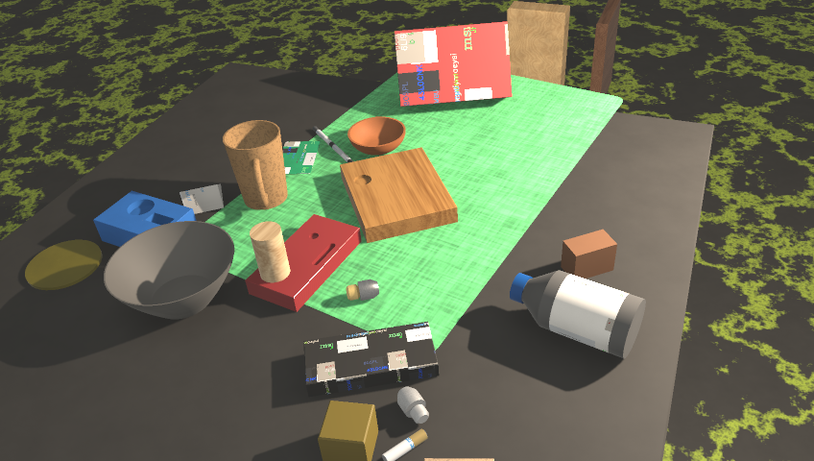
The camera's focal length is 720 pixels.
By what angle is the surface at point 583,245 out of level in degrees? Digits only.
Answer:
0
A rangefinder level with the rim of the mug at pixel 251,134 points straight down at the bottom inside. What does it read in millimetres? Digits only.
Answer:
89
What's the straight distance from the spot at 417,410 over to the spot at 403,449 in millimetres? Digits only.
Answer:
38
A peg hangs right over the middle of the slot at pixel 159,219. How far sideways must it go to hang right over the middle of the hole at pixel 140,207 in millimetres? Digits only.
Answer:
43
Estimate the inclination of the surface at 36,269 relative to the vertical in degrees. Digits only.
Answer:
90
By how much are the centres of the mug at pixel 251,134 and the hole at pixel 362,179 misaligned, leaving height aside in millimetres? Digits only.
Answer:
135
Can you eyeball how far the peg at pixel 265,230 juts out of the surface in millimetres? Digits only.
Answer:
61
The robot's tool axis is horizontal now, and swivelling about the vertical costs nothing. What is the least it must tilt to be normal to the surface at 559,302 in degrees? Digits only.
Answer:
45
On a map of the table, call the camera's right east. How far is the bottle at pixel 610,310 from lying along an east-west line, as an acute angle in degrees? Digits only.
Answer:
33
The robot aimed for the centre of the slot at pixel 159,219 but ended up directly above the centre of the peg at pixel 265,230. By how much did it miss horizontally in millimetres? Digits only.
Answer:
184
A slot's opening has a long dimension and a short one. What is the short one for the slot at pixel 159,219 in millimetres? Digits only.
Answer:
17
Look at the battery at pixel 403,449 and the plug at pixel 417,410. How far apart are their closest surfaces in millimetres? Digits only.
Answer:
6
